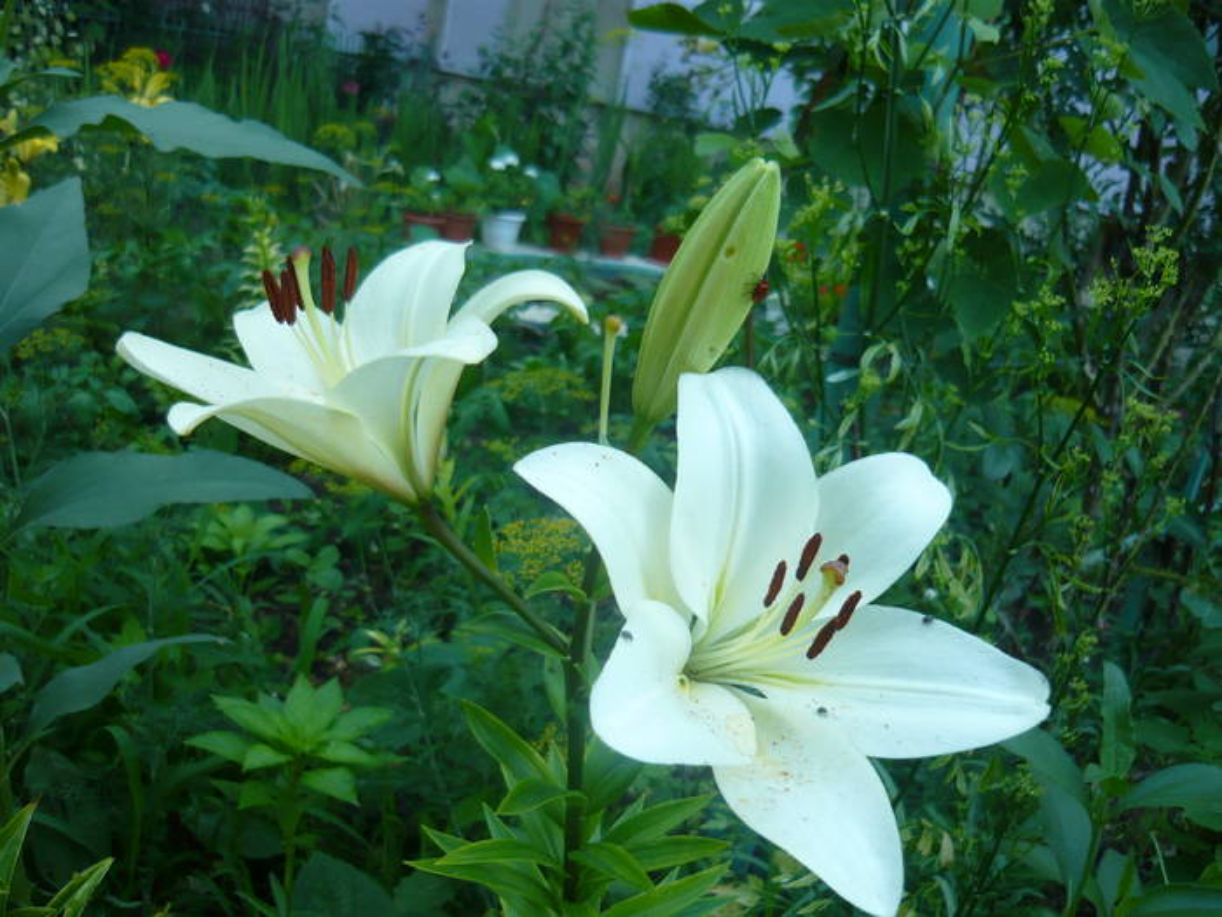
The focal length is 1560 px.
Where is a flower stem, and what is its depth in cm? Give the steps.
Position in the image: (487, 575)
Edges: (416, 505), (566, 652)
Apparent span = √((566 − 416)² + (652 − 505)²) = 210 px
True span ≈ 6.6 cm
Distance = focal length × true span ÷ apparent span = 1560 × 6.6 ÷ 210 = 49.0 cm
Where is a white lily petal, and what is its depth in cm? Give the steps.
Position in the image: (917, 685)
Edges: (770, 689), (1046, 699)
Apparent span = √((1046 − 770)² + (699 − 689)²) = 276 px
True span ≈ 8.6 cm
Distance = focal length × true span ÷ apparent span = 1560 × 8.6 ÷ 276 = 48.6 cm
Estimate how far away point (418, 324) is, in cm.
51.8
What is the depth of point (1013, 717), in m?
0.472
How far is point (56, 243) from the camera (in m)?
0.690
